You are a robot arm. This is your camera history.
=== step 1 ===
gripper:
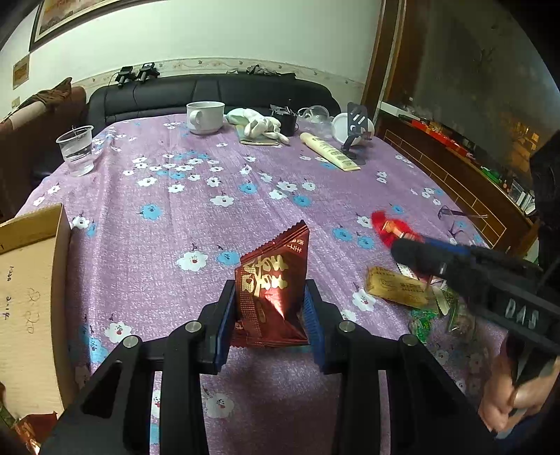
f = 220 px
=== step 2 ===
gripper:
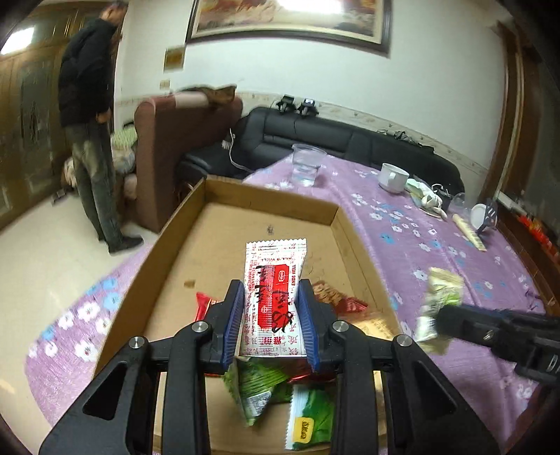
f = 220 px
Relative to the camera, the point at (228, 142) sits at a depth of 1.489 meters.
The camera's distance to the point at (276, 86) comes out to 1.551 meters.
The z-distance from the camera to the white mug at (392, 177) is 0.491 meters.
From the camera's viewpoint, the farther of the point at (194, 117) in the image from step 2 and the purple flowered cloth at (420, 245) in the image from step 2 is the point at (194, 117) in the image from step 2.
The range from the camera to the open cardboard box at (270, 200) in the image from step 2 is 0.307 meters.
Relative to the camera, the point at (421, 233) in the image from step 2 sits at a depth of 0.354 meters.
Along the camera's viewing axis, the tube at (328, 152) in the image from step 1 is 0.393 meters out.
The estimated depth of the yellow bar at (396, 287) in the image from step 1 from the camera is 0.175 meters.
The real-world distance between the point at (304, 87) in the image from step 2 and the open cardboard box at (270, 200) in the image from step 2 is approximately 1.661 meters.
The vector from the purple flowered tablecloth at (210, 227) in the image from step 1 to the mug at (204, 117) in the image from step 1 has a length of 0.299 meters.
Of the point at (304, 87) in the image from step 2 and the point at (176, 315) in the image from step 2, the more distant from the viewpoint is the point at (304, 87) in the image from step 2.
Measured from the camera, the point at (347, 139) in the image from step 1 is 0.438 meters away.
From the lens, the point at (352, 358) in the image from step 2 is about 0.060 meters away.
